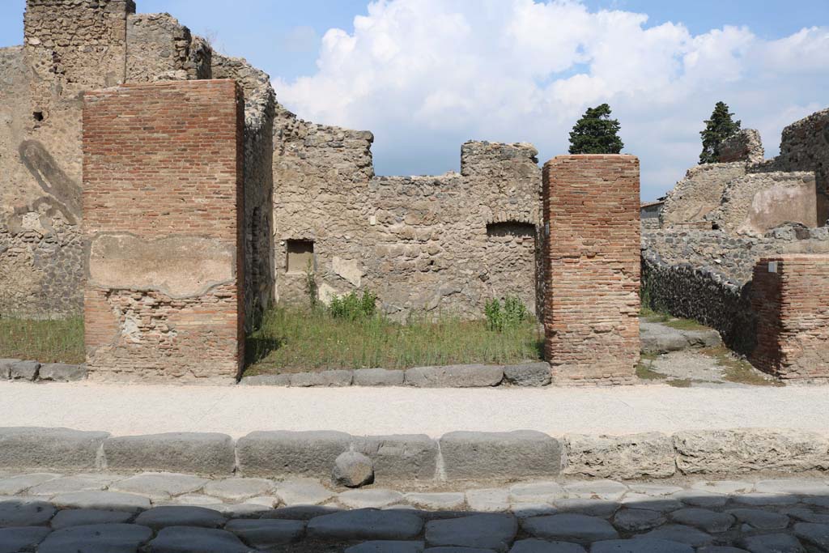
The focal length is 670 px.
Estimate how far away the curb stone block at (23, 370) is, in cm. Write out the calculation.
Edges: (10, 368), (39, 368)
True size ≈ 30.9 cm
Apparent size = 39 - 10 = 29 px
Depth = focal length * true size / apparent size = 670 * 30.9 / 29 = 713.9 cm
